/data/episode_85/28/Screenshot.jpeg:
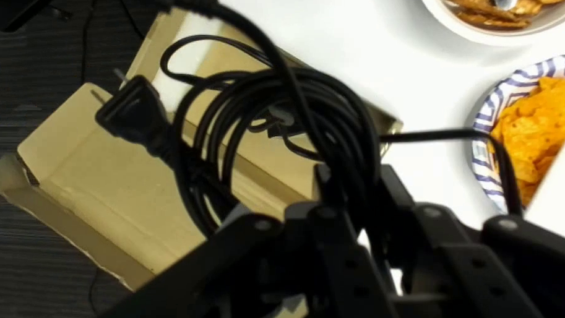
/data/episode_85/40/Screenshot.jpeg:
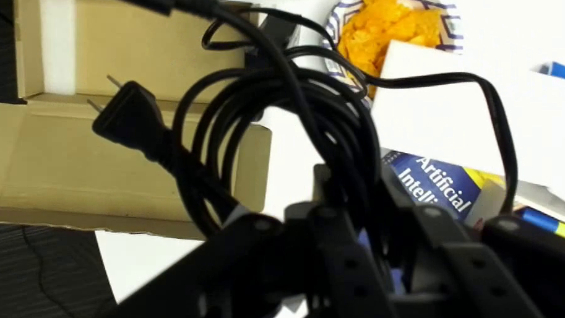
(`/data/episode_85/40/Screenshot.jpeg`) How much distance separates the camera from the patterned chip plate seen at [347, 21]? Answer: 19.7 inches.
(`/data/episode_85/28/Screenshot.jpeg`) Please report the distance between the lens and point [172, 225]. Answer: 17.6 inches.
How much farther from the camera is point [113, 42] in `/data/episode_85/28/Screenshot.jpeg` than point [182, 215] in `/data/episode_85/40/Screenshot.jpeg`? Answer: 34.1 inches.
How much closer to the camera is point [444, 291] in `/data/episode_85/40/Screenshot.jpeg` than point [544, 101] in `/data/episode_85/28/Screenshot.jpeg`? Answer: 12.0 inches.
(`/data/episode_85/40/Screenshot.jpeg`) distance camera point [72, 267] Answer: 58.4 inches.
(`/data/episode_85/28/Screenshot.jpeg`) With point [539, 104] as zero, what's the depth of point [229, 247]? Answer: -11.6 inches.
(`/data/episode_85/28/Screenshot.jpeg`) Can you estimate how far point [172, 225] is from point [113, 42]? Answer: 43.8 inches.
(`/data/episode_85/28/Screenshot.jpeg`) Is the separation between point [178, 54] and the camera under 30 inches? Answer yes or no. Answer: Yes.
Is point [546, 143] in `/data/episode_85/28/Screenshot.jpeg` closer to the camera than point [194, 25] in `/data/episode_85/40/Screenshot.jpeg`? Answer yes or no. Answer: Yes.
